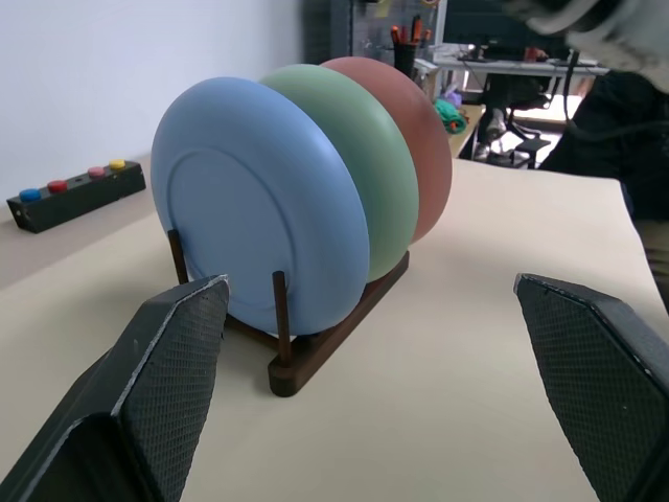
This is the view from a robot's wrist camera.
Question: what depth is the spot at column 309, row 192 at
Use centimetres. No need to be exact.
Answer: 24 cm

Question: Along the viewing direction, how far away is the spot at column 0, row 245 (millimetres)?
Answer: 481 mm

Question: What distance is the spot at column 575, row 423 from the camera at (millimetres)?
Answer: 78 mm

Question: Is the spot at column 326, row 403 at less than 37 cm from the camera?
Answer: yes

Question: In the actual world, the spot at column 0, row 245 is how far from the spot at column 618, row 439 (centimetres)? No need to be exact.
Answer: 61 cm

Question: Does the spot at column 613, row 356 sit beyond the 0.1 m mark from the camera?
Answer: no

